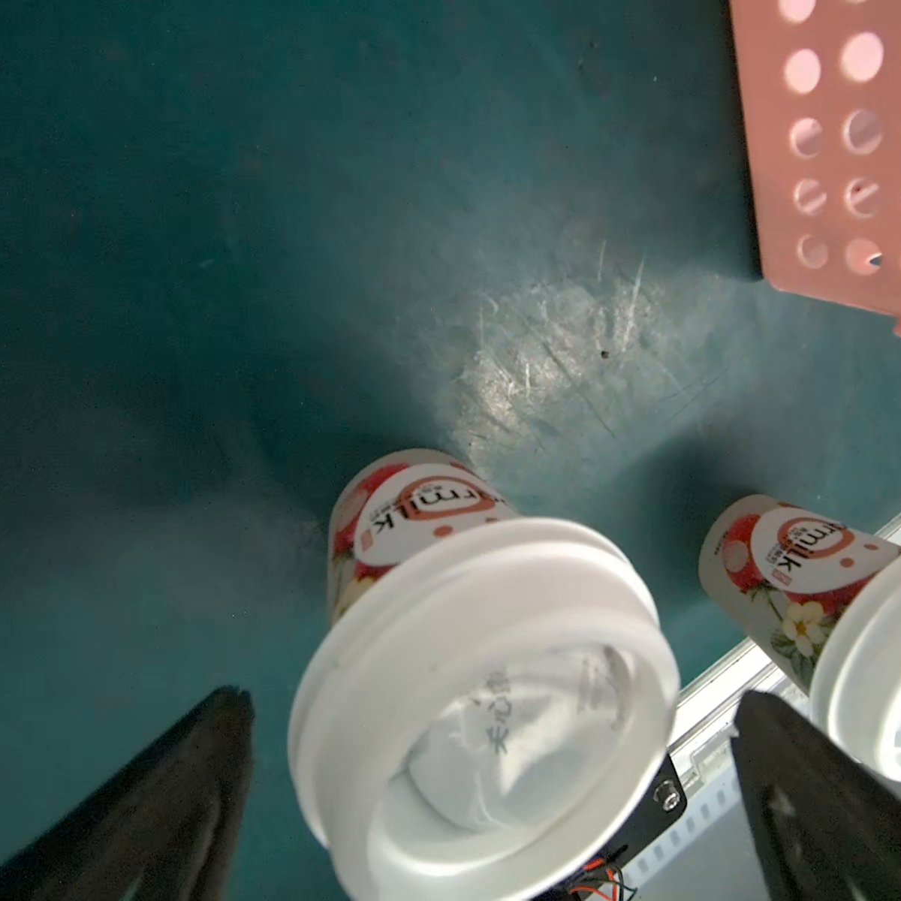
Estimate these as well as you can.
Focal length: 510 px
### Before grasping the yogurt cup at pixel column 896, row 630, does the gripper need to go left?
no

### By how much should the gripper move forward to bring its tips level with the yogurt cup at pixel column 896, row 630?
~3.8 cm

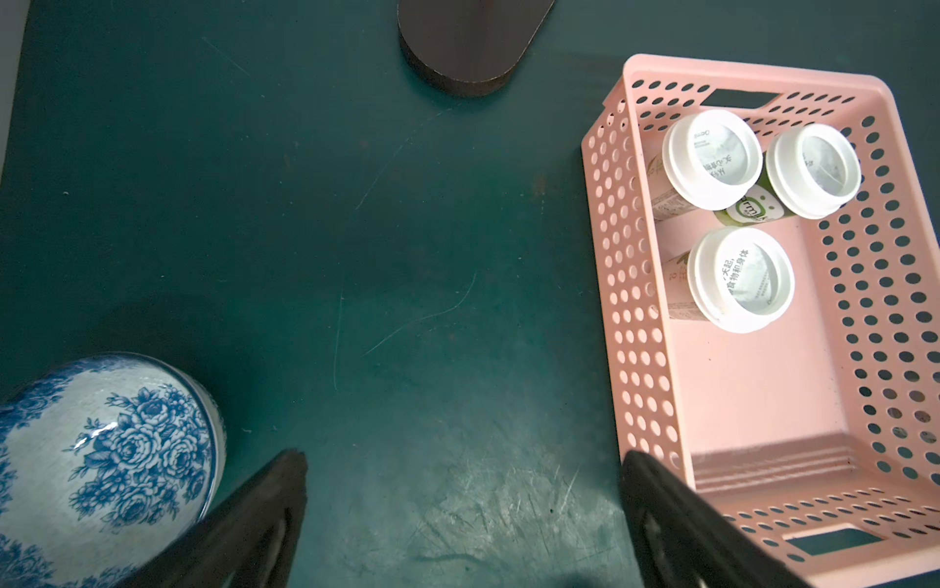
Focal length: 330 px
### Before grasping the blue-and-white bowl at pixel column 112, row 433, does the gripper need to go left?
yes

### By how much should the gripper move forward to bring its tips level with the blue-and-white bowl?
~8.3 cm

